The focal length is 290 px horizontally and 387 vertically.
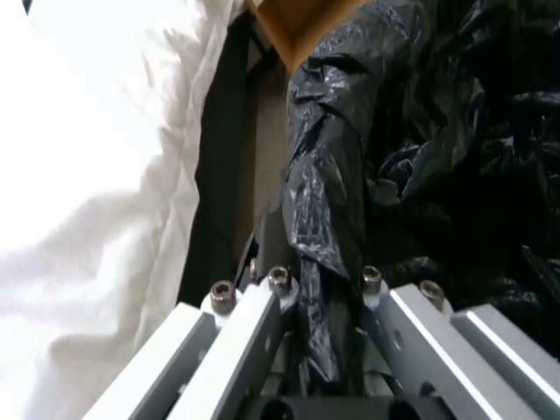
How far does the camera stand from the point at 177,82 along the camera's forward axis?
0.49 metres

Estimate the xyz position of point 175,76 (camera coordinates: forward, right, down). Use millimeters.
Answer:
(491, -178, -171)

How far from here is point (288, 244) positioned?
10.7 centimetres

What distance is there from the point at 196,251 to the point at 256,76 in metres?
1.05

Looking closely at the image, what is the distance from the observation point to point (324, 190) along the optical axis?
0.10 m

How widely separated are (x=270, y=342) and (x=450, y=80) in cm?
14.3

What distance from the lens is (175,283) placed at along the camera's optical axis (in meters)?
0.35

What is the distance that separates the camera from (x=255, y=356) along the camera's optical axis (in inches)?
2.99

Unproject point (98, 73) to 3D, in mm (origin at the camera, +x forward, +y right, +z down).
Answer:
(355, -226, -127)

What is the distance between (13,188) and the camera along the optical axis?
0.24 m

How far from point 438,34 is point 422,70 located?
0.057 feet

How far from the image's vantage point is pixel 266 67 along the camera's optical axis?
1.34 m

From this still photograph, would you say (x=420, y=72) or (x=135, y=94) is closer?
(x=420, y=72)

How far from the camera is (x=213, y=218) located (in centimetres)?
53.5

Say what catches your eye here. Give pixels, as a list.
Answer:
- black bag (326, 192)

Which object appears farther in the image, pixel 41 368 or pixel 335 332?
pixel 41 368

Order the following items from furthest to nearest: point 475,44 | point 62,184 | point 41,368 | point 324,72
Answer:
point 62,184, point 41,368, point 475,44, point 324,72

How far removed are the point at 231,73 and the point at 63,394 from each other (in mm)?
733
